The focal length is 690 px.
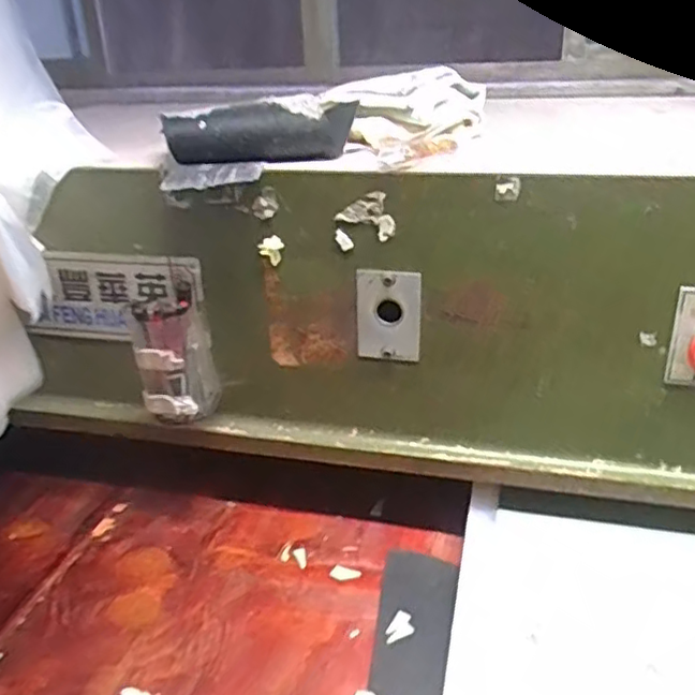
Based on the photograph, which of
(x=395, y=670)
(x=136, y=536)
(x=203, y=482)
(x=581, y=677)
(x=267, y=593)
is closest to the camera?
(x=581, y=677)

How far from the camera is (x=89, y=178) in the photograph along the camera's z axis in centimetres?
67.3

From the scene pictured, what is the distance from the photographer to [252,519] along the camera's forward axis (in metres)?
0.774

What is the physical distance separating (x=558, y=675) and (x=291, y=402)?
357 millimetres

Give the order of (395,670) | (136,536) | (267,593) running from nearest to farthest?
(395,670) → (267,593) → (136,536)

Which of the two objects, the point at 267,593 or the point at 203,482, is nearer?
the point at 267,593

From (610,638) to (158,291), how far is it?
1.734 feet

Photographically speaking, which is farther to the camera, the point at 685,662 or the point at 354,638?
the point at 354,638

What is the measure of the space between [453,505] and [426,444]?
9.1 cm

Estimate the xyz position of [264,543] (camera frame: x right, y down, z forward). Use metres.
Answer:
(-0.089, 0.209, 0.737)

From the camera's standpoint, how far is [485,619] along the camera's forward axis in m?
0.574

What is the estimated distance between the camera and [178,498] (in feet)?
2.689

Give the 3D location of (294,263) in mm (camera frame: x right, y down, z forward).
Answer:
(-51, -81, 665)

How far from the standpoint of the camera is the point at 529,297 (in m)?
0.624

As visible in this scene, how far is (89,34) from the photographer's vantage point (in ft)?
7.424

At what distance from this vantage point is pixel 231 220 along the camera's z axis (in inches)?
26.12

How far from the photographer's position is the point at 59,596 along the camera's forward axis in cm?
67.1

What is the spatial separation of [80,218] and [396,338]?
0.351 meters

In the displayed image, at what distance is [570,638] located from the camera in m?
0.557

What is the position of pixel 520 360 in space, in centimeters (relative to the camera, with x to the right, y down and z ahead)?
(16.3, 1.3, 64.9)

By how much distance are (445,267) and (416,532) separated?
0.295 metres

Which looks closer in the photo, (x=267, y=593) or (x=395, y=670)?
(x=395, y=670)
